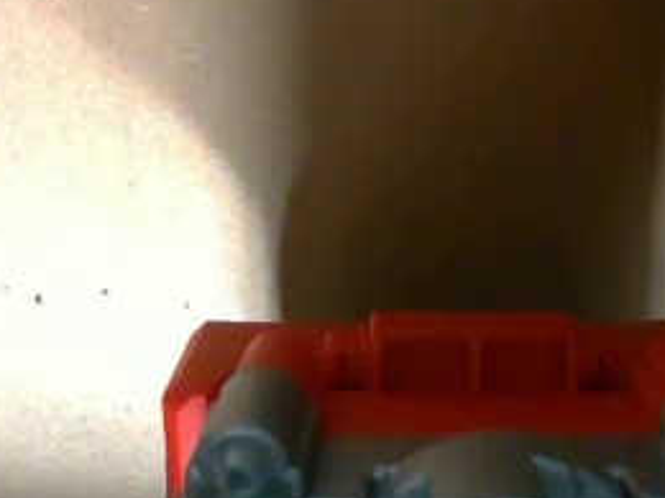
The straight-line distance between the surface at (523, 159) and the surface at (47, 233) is 80 mm.
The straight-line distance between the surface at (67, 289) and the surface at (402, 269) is 57 mm.
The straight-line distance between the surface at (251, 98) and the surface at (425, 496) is 80 mm.
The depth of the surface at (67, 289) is 148 mm.
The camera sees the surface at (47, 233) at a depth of 145 mm.
